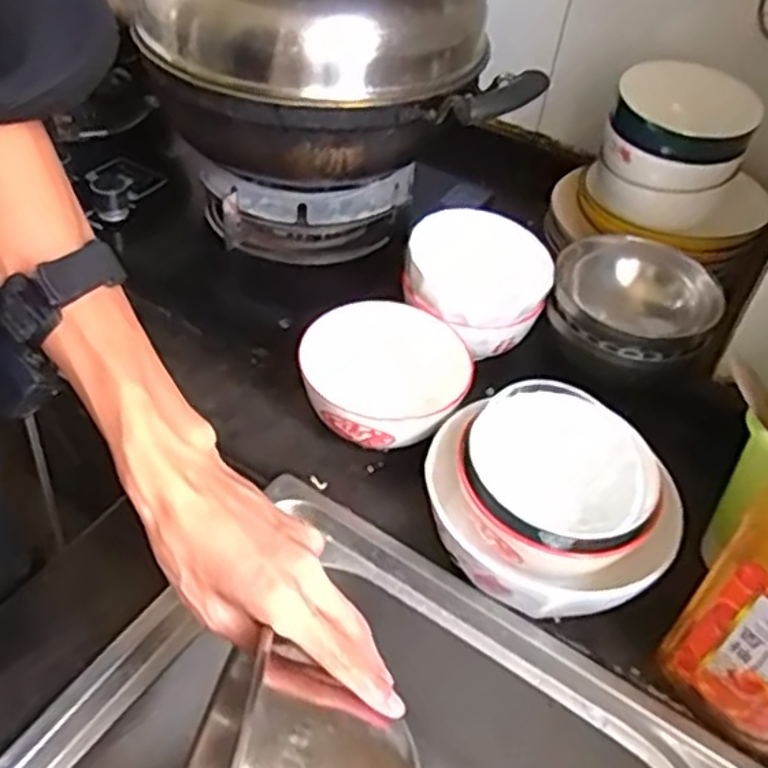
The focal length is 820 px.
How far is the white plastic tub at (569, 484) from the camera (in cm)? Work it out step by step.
Edge pixels: (427, 499), (680, 499)
True span ≈ 18.2 cm
Span in pixels = 680 − 427 = 253 px
Depth = focal length × true span / span in pixels = 820 × 18.2 / 253 = 59.0 cm
